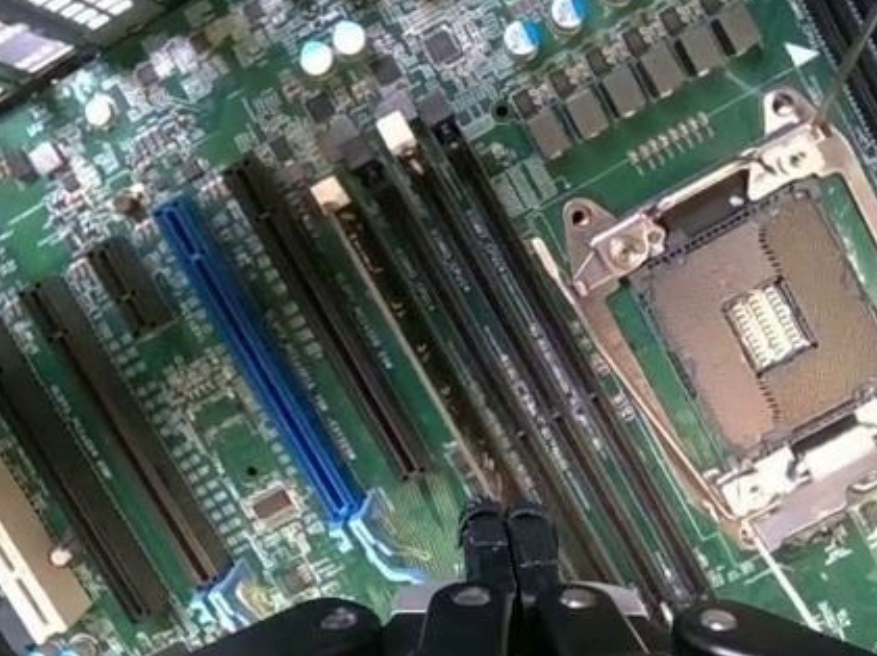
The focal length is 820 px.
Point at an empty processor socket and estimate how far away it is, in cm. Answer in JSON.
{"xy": [769, 317], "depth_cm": 20.7}
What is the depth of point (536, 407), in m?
0.210
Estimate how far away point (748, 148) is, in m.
0.200
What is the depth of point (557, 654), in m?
0.099
